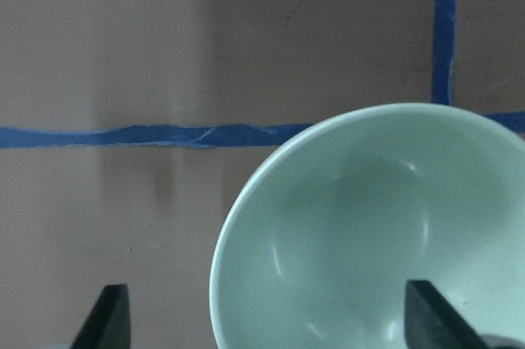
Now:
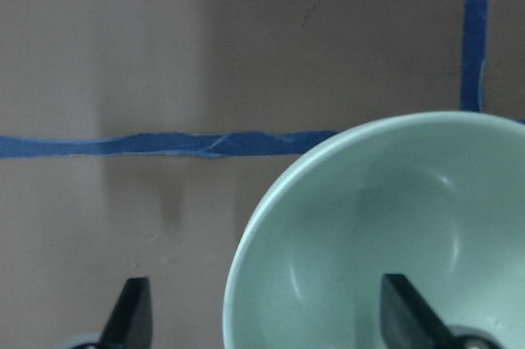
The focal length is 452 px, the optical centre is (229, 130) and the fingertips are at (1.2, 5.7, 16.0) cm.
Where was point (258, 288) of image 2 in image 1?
[243, 269]
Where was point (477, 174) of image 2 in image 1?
[446, 165]
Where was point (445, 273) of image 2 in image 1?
[417, 257]
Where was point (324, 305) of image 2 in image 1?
[306, 287]
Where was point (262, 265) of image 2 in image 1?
[247, 247]
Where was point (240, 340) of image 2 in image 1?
[226, 320]
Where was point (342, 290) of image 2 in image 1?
[323, 272]
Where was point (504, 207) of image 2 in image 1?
[471, 194]
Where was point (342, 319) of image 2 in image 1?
[323, 299]
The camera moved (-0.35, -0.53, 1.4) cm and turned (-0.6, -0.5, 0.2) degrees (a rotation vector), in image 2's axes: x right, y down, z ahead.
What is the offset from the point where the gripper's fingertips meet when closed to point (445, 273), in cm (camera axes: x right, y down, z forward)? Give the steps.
Same point in image 1: (417, 257)
Lens distortion: small
Without the rotation = (417, 257) rotated by (0.6, 0.5, -0.2) degrees = (422, 252)
Disparity in x = 422 − 445 = -23 px
Pixels from centre = 422 − 229 = 193 px
Depth = (focal length × move right − pixels from centre × move ahead) ÷ disparity = (452 × (-0.35) − 193 × 1.4) ÷ (-23) = (-158.2 − 270.2) ÷ (-23) = -428.4 ÷ (-23) = 18.6 cm
Right of the camera = (x − centre x) × depth ÷ focal length = (445 − 229) × 18.6 ÷ 452 = 8.9 cm
Down from the camera = (y − centre y) × depth ÷ focal length = (273 − 130) × 18.6 ÷ 452 = 5.9 cm
From the fingertips = (right, down, depth) − fingertips = (8.9, 5.9, 18.6) − (1.2, 5.7, 16.0) = (7.7, 0.2, 2.6) cm
Between the fingers? no
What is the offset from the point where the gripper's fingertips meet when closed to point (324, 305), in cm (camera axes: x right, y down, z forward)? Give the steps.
Same point in image 1: (306, 287)
Lens distortion: small
Without the rotation = (306, 287) rotated by (0.6, 0.5, -0.2) degrees = (310, 282)
Disparity in y = 282 − 305 = -23 px
Pixels from centre = 282 − 130 = 152 px
Depth = (focal length × move down − pixels from centre × move ahead) ÷ disparity = (452 × (-0.53) − 152 × 1.4) ÷ (-23) = (-239.56 − 212.8) ÷ (-23) = -452.36 ÷ (-23) = 19.7 cm
Right of the camera = (x − centre x) × depth ÷ focal length = (324 − 229) × 19.7 ÷ 452 = 4.1 cm
Down from the camera = (y − centre y) × depth ÷ focal length = (305 − 130) × 19.7 ÷ 452 = 7.6 cm
From the fingertips = (right, down, depth) − fingertips = (4.1, 7.6, 19.7) − (1.2, 5.7, 16.0) = (2.9, 1.9, 3.7) cm
Between the fingers? no
